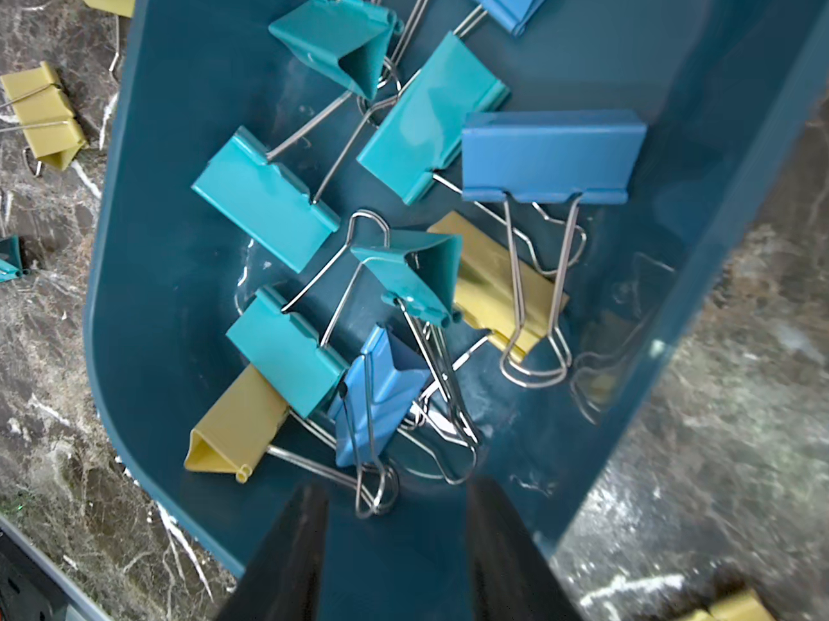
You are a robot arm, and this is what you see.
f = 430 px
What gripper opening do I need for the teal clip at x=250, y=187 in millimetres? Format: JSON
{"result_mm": 28}
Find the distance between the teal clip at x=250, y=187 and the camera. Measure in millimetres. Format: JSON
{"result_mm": 161}
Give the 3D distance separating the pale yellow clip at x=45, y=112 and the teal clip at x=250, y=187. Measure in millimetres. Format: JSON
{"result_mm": 170}
